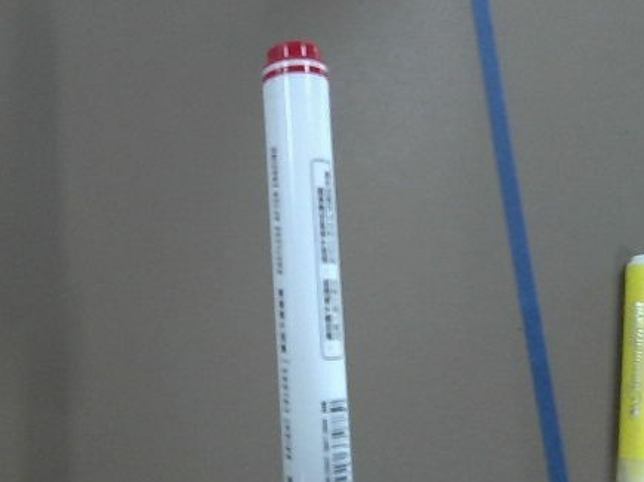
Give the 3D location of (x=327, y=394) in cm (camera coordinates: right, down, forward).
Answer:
(0.1, 3.2, 14.5)

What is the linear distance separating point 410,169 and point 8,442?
0.668 feet

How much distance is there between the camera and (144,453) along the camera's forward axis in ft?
0.85

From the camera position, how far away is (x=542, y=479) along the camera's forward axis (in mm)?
306

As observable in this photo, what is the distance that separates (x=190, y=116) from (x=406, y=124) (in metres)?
0.10

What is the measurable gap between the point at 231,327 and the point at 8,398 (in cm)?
8.9

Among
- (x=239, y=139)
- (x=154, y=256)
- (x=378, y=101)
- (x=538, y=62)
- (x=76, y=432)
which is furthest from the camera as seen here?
(x=538, y=62)

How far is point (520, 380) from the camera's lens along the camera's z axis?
31.3cm

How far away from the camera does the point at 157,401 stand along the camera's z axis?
10.40 inches

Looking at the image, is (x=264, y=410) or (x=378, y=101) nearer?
(x=264, y=410)

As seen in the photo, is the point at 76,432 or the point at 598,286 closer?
the point at 76,432

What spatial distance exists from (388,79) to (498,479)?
0.610 ft

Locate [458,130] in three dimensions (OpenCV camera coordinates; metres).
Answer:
(0.064, -0.052, 0.330)

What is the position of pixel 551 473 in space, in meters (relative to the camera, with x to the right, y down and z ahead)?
(0.101, 0.103, 0.308)

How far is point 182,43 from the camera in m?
0.30

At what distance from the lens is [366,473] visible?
0.28 meters

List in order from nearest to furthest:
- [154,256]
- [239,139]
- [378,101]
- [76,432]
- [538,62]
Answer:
[76,432]
[154,256]
[239,139]
[378,101]
[538,62]

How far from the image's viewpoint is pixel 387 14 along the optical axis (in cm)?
33.1

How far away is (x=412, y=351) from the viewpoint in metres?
0.30

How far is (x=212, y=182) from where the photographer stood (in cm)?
28.8

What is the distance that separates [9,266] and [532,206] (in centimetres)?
23.4

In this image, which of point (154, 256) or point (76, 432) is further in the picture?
point (154, 256)

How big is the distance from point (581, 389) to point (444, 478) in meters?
0.08
